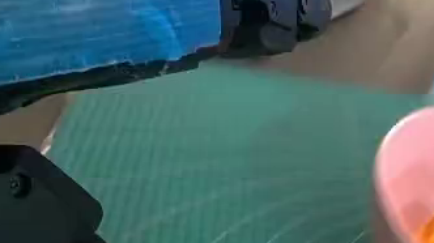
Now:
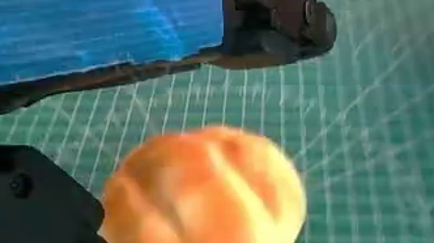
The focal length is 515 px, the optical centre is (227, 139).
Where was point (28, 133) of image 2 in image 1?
out of view
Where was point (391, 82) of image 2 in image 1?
out of view
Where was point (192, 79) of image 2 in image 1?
out of view
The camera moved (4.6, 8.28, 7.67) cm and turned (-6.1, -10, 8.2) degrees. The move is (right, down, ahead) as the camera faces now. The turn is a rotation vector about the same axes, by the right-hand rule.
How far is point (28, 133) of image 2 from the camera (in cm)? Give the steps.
Match in image 1: out of view, so can't triangulate
Depth ≈ 25.0 cm
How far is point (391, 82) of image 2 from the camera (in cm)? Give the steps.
Match in image 1: out of view, so can't triangulate
Depth ≈ 25.4 cm
